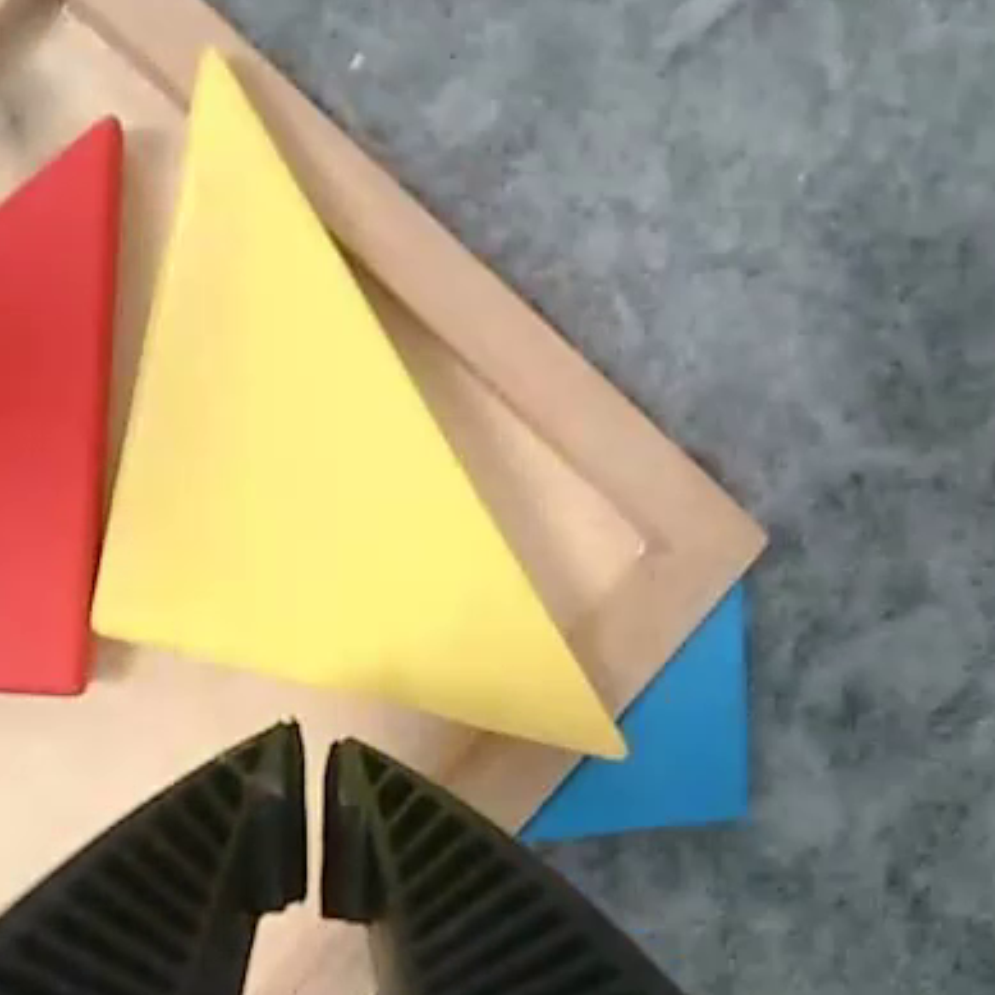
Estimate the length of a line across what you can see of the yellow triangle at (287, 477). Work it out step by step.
Real size ≈ 4.7 cm
Edge pixels: (95, 591), (423, 397)
Size in pixels = √((423 − 95)² + (591 − 397)²) = 381 px
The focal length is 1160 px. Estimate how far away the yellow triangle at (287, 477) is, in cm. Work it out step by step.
Distance = focal length × real size ÷ size in pixels = 1160 × 4.7 ÷ 381 = 14.3 cm
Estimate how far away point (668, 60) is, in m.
0.151
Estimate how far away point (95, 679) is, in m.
0.150
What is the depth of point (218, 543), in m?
0.143
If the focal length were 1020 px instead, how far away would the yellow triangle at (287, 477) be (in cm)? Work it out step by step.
Distance = focal length × real size ÷ size in pixels = 1020 × 4.7 ÷ 381 = 12.6 cm
